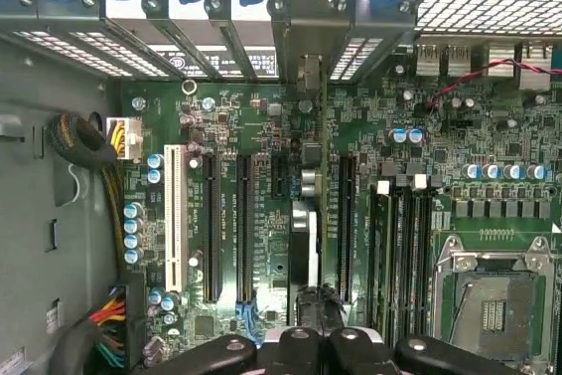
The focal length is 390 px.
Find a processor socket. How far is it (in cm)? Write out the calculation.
Position in the image: (492, 302)
Endpoints: (433, 304), (552, 307)
Span in pixels = √((552 - 433)² + (307 - 304)²) = 119 px
Physical span ≈ 7.7 cm
Distance = focal length · physical span / span in pixels = 390 · 7.7 / 119 = 25.2 cm
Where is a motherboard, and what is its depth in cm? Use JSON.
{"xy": [269, 257], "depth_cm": 24.0}
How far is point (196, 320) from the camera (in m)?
0.241
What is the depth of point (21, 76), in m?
0.157
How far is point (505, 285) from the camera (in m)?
0.242
